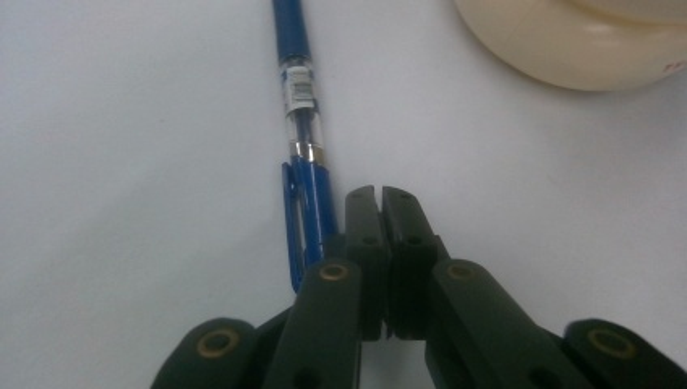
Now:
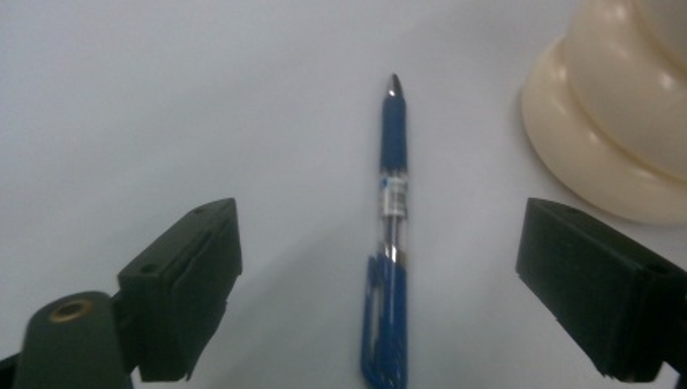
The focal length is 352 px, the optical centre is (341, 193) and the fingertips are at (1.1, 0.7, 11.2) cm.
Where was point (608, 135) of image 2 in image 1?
out of view
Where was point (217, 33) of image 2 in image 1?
out of view
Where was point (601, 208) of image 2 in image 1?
[546, 81]
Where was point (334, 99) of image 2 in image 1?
out of view
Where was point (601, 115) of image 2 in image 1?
out of view
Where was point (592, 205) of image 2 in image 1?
[535, 79]
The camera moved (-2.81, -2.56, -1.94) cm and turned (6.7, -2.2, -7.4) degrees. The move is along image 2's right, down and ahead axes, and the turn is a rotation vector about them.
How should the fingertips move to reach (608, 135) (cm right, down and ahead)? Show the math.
In image 1: out of view, so can't triangulate
Depth by eye ≈ 13.1 cm
Right of the camera = (x - centre x) · depth / focal length = (608 - 341) · 13.1 / 352 = 9.9 cm
Down from the camera = (y - centre y) · depth / focal length = (135 - 193) · 13.1 / 352 = -2.2 cm
From the fingertips = (right, down, depth) - fingertips = (9.9, -2.2, 13.1) - (1.1, 0.7, 11.2) = (8.8, -2.9, 1.9) cm
Between the fingers? no
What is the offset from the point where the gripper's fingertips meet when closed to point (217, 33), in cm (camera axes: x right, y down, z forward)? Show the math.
In image 1: out of view, so can't triangulate
Depth by eye ≈ 18.2 cm
Right of the camera ≈ -6.5 cm
Down from the camera ≈ -8.4 cm
From the fingertips = (right, down, depth) - fingertips = (-6.5, -8.4, 18.2) - (1.1, 0.7, 11.2) = (-7.6, -9.1, 7.0) cm
Between the fingers? no
